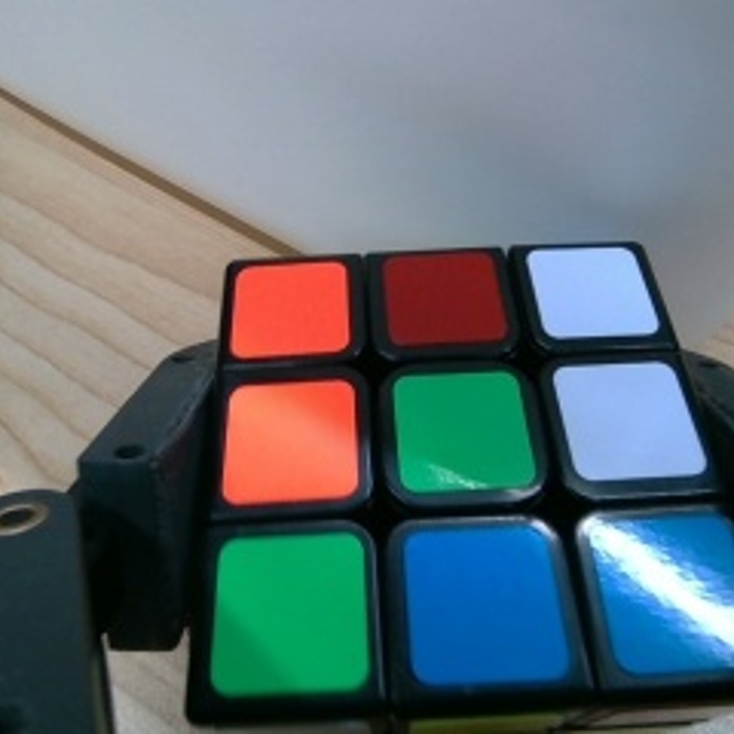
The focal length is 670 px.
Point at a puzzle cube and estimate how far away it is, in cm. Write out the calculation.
Position in the image: (454, 472)
Opposite edges: (210, 500), (717, 479)
Size in pixels = √((717 - 210)² + (500 - 479)²) = 507 px
True size ≈ 5.7 cm
Distance = focal length × true size / size in pixels = 670 × 5.7 / 507 = 7.5 cm
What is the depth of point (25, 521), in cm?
6.6
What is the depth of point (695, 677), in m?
0.063
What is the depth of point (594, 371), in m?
0.083
